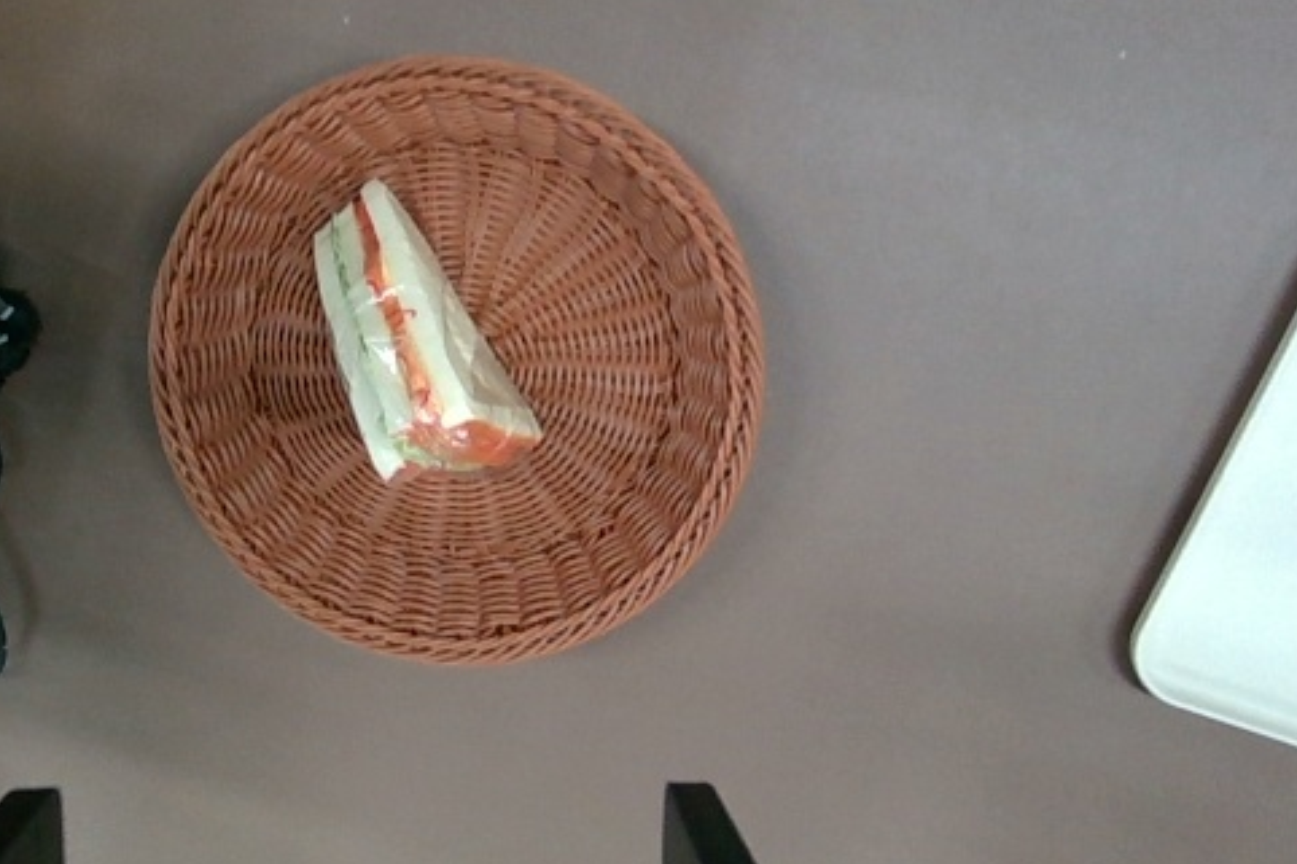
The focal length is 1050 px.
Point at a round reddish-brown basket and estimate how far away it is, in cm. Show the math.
Location: (612, 310)
Opposite edges: (149, 360), (760, 360)
Apparent span = 760 - 149 = 611 px
Real span ≈ 29.4 cm
Depth = focal length * real span / apparent span = 1050 * 29.4 / 611 = 50.5 cm
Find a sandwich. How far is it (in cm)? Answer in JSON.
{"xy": [413, 343], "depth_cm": 44.6}
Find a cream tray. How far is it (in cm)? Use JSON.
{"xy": [1284, 582], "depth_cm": 53.0}
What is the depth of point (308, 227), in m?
0.534
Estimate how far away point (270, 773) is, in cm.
61.5
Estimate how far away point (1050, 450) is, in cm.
53.2
